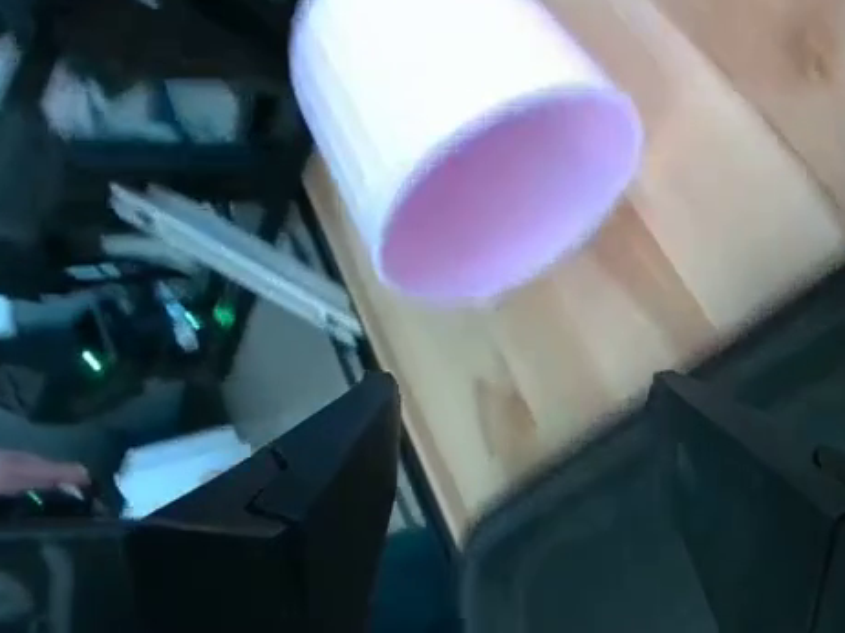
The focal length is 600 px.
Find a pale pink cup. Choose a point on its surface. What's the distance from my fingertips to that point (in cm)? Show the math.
Where the fingertips would meet: pixel (540, 404), depth ≈ 10.9 cm
Pale pink cup: pixel (498, 209), depth ≈ 19.5 cm
Forward = object depth − fingertip depth = 19.5 − 10.9 = 8.6 cm
Right of the fingertips ≈ -0.5 cm
Down from the fingertips ≈ -4.9 cm
Straight-line distance = √(forward² + right² + down²) = √(8.6² + (-0.5)² + (-4.9)²) = 9.9 cm
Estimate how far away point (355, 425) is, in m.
0.081
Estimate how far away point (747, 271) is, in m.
0.163
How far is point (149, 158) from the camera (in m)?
0.322
